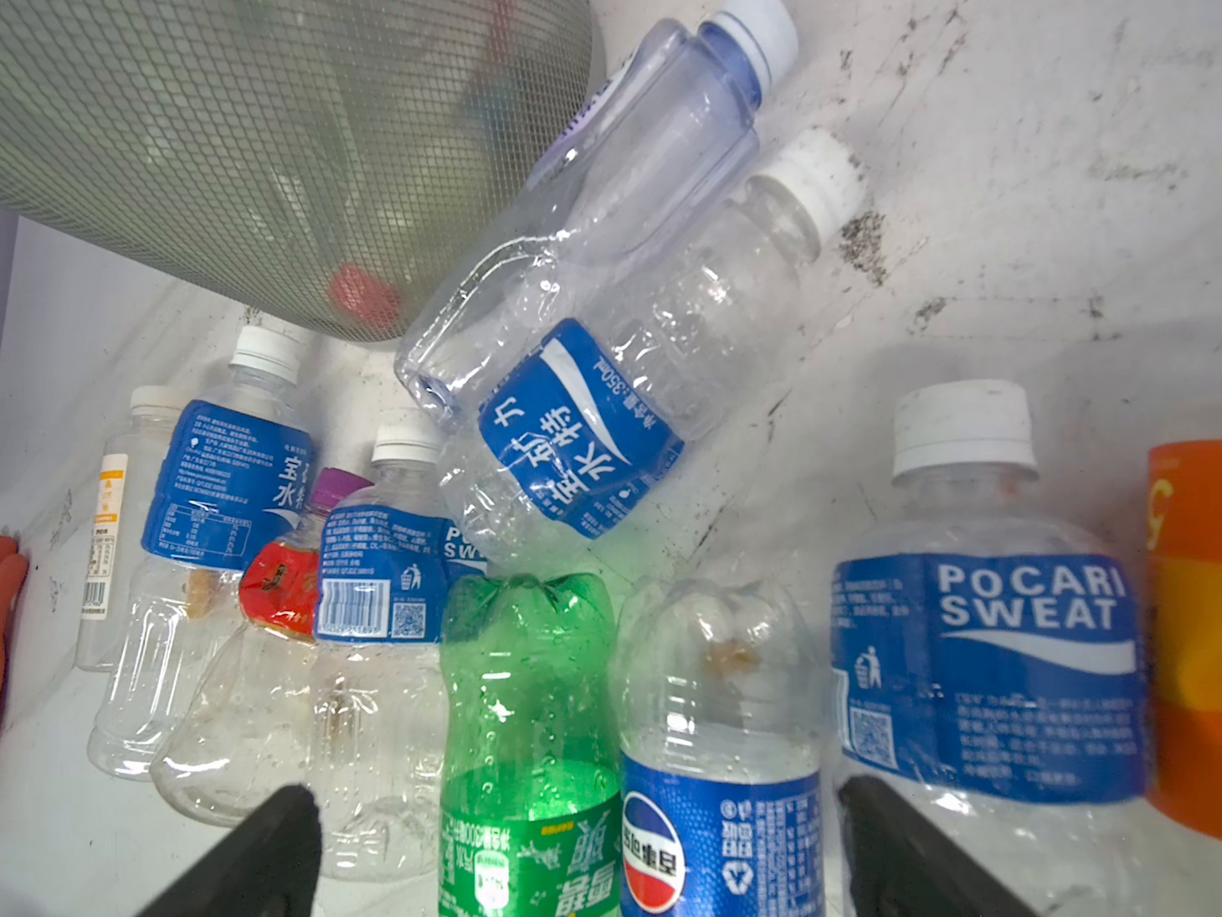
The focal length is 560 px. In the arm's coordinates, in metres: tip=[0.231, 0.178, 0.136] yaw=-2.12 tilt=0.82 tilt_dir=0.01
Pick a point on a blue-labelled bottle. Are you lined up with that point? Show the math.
Blue-labelled bottle: at (721, 826)
Where the gripper would land if it went straight down: (684, 735)
Gap right in the picture ≈ 0.008 m
Gap up in the picture ≈ -0.021 m
Picture right, in the arm's axes = (cos(yaw), sin(yaw)) = (cos(-2.12), sin(-2.12)) = (-0.522, -0.853)
Picture up, in the arm's axes = (-sin(yaw), cos(yaw)) = (0.853, -0.522)
Move = gap right · picture right + gap up · picture up = 0.008 · (-0.522, -0.853) + (-0.021) · (0.853, -0.522) = (-0.022, 0.004) m
New position = tip + move = (0.231, 0.178) + (-0.022, 0.004) = (0.209, 0.182) m
Distance to move = √((-0.022)² + 0.004²) = 0.022 m
Lined up (within 0.02 m)? 0.022 ≥ 0.02, so no
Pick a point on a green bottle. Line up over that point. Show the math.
Green bottle: at (526, 740)
Where the gripper would land if it went straight down: (684, 735)
Gap right in the picture ≈ -0.053 m
Gap up in the picture ≈ -0.008 m
Picture right, in the arm's axes = (cos(yaw), sin(yaw)) = (cos(-2.12), sin(-2.12)) = (-0.522, -0.853)
Picture up, in the arm's axes = (-sin(yaw), cos(yaw)) = (0.853, -0.522)
Move = gap right · picture right + gap up · picture up = -0.053 · (-0.522, -0.853) + (-0.008) · (0.853, -0.522) = (0.021, 0.049) m
New position = tip + move = (0.231, 0.178) + (0.021, 0.049) = (0.252, 0.227) m
Distance to move = √(0.021² + 0.049²) = 0.053 m
Lined up already (within 0.02 m)? 0.053 ≥ 0.02, so no
